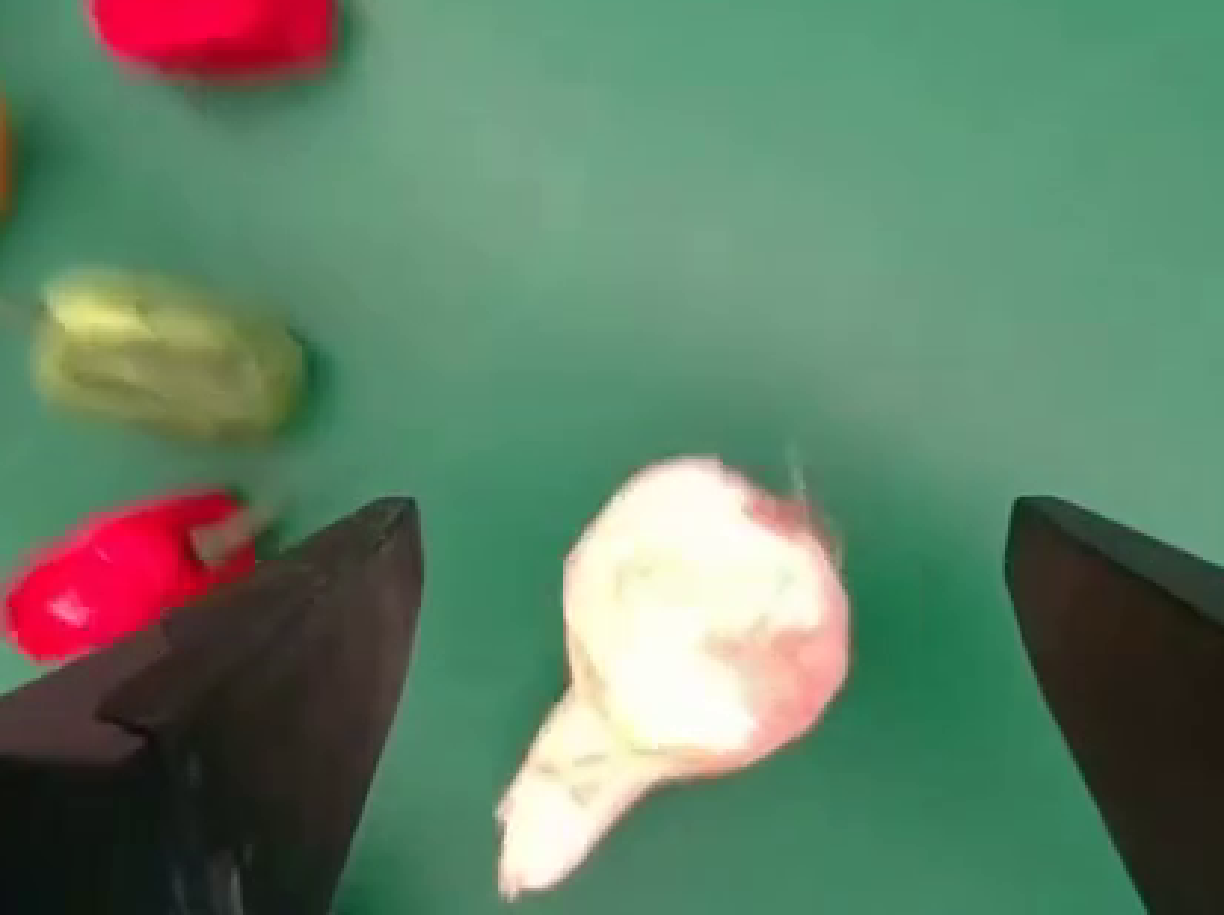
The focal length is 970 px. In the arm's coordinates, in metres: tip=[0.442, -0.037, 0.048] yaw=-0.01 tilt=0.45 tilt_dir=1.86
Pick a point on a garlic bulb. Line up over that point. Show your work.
Garlic bulb: pixel (694, 635)
Where the gripper would land: (725, 532)
Offset right in the image ≈ -0.004 m
Offset up in the image ≈ -0.013 m
Image right, in the arm's axes = (cos(yaw), sin(yaw)) = (cos(-0.01), sin(-0.01)) = (1.000, -0.010)
Image up, in the arm's axes = (-sin(yaw), cos(yaw)) = (0.010, 1.000)
Move = offset right × image right + offset up × image up = -0.004 × (1.000, -0.010) + (-0.013) × (0.010, 1.000) = (-0.004, -0.013) m
Goal = tip + move = (0.442, -0.037) + (-0.004, -0.013) = (0.438, -0.050) m
Distance to move = √((-0.004)² + (-0.013)²) = 0.014 m
Lined up to begin with (within 0.02 m)? 0.014 < 0.02, so yes
